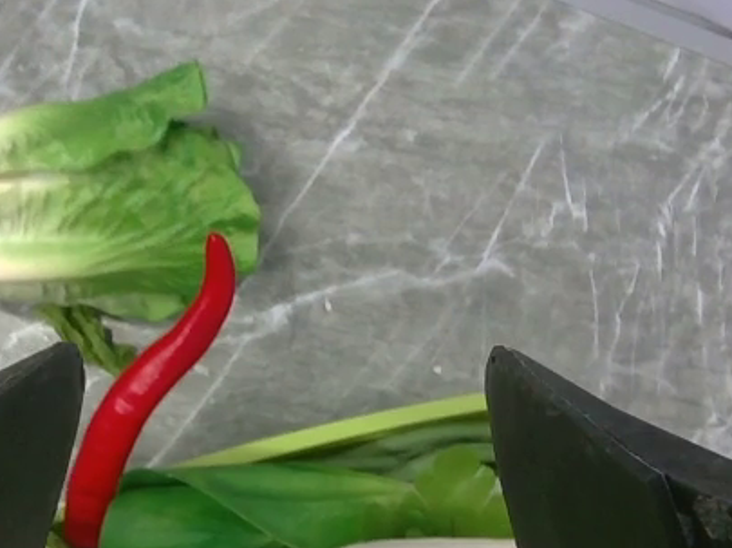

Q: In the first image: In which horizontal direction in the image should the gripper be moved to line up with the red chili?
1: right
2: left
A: 2: left
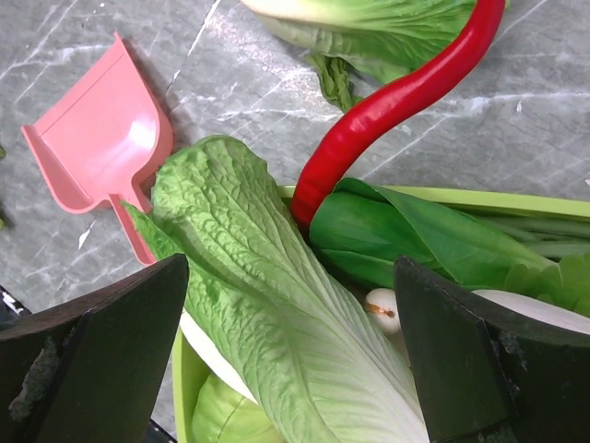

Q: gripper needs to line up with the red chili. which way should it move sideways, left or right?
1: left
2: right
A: 2: right
